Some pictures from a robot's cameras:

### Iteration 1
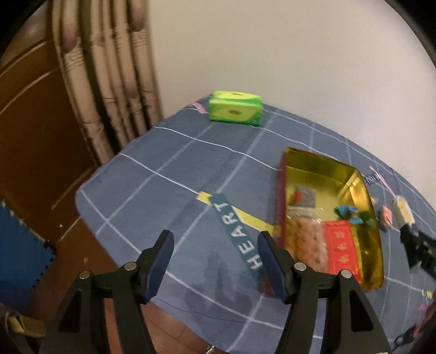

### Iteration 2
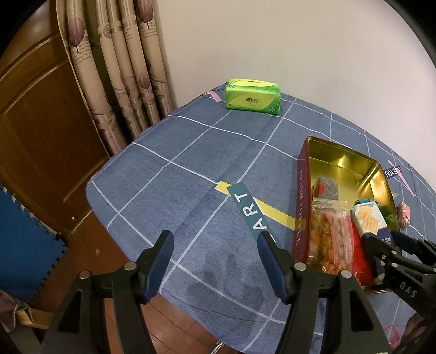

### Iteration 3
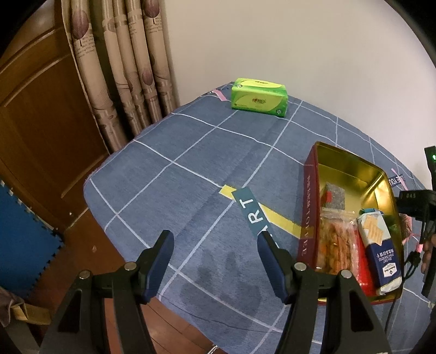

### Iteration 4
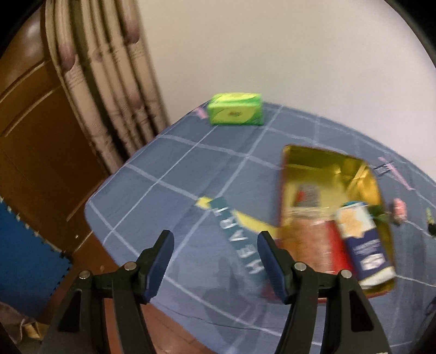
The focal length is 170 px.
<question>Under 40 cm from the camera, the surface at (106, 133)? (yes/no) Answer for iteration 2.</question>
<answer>no</answer>
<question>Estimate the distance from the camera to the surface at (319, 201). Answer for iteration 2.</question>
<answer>roughly 16.2 cm</answer>
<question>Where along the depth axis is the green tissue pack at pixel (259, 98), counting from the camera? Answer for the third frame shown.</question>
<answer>roughly 33.4 cm</answer>
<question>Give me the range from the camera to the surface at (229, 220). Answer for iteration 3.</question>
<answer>roughly 20.6 cm</answer>
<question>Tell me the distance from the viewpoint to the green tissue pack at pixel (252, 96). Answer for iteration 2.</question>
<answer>roughly 34.5 cm</answer>
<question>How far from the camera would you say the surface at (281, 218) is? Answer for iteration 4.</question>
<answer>roughly 17.6 cm</answer>
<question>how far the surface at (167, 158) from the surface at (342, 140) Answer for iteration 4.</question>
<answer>roughly 44.3 cm</answer>
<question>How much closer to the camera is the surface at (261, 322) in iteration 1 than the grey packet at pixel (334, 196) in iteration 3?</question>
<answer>4.7 cm</answer>
